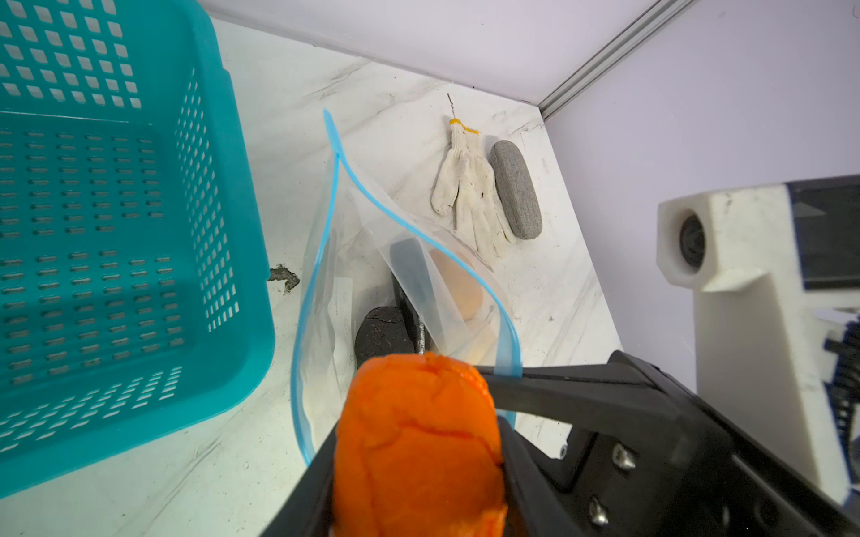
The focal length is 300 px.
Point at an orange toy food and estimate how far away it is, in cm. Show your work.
Position in the image: (419, 447)
Opposite edges: (336, 444), (500, 444)
Apparent size = 500 - 336 = 164 px
Physical size ≈ 3.9 cm
Depth = focal length * physical size / apparent size = 300 * 3.9 / 164 = 7.1 cm
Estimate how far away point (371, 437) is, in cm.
6.8
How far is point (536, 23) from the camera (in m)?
0.489
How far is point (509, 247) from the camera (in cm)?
48.6
